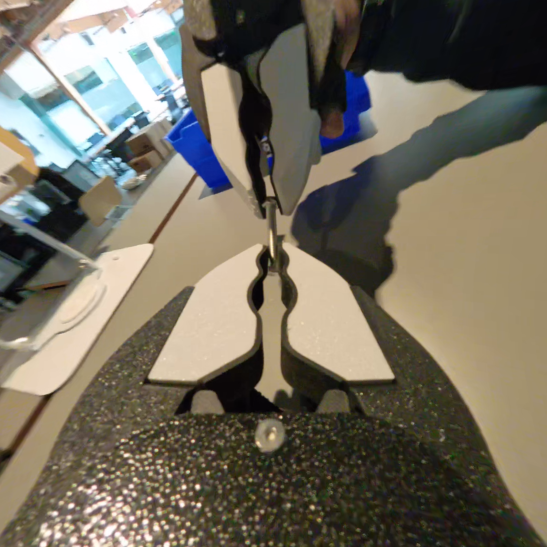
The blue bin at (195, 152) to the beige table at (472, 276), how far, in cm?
Around 38.9 cm

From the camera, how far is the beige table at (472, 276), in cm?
Around 16.6 cm

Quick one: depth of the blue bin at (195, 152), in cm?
Around 38.5 cm

